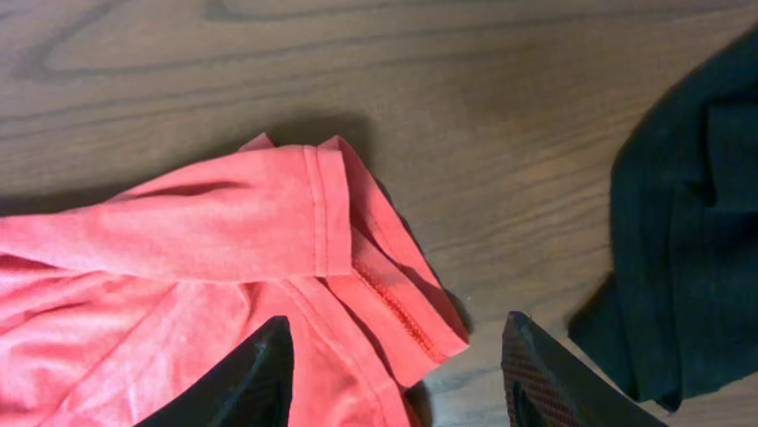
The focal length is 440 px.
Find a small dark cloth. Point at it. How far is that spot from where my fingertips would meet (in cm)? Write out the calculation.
Where the fingertips would meet: pixel (393, 349), depth ≈ 9.5 cm
Small dark cloth: pixel (711, 307), depth ≈ 20.0 cm
Ahead = object depth - fingertip depth = 20.0 - 9.5 = 10.5 cm
Right of the fingertips ≈ 14.7 cm
Down from the fingertips ≈ 2.0 cm
Straight-line distance = sqrt(ahead^2 + right^2 + down^2) = sqrt(10.5^2 + 14.7^2 + 2.0^2) = 18.2 cm
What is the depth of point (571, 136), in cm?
23.3
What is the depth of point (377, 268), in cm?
23.2
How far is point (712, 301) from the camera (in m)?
0.20
